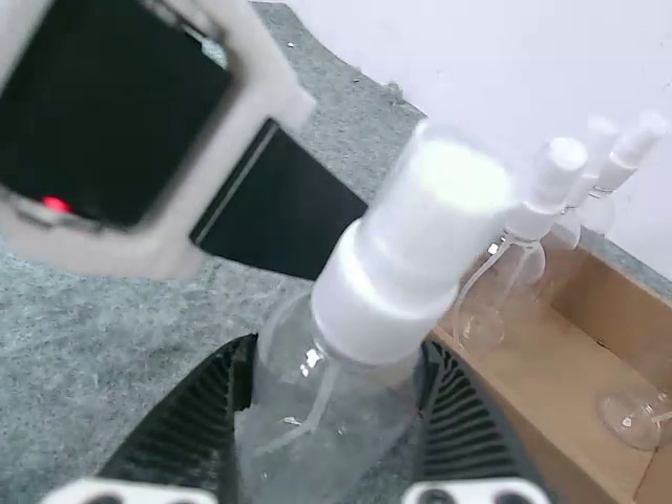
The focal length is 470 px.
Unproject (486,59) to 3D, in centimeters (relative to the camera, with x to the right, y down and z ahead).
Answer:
(13.9, -19.3, 47.1)

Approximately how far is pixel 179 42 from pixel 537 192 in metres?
0.144

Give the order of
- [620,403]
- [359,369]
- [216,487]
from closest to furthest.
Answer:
1. [216,487]
2. [359,369]
3. [620,403]

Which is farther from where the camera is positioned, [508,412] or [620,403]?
[620,403]

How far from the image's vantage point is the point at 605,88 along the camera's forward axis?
0.406 metres

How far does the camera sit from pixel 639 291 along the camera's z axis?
0.302 m

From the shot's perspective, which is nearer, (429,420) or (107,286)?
(429,420)

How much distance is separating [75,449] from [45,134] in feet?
0.544

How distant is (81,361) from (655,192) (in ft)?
1.445

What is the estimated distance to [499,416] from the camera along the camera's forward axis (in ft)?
0.314

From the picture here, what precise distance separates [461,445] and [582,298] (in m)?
0.270

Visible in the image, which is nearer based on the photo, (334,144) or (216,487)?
(216,487)

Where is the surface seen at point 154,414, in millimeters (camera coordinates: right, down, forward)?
(-37, 31, 92)

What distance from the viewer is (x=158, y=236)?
9.2 cm

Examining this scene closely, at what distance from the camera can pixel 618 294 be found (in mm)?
305

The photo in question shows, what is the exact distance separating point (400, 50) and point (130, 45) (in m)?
0.509

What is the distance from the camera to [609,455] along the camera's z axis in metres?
0.255

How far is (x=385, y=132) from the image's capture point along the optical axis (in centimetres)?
47.5

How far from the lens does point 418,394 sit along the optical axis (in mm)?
118

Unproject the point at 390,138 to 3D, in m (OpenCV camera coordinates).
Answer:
(0.044, -0.115, 0.470)

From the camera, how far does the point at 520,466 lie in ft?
0.267

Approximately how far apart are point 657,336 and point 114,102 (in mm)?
329

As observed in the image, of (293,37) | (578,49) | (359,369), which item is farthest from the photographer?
(293,37)
